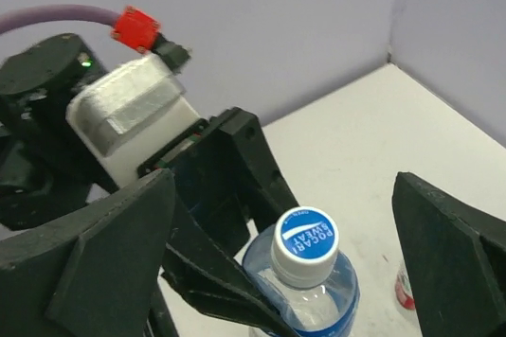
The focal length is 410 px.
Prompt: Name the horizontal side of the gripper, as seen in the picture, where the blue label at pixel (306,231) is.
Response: right

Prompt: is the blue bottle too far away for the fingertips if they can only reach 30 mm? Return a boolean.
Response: True

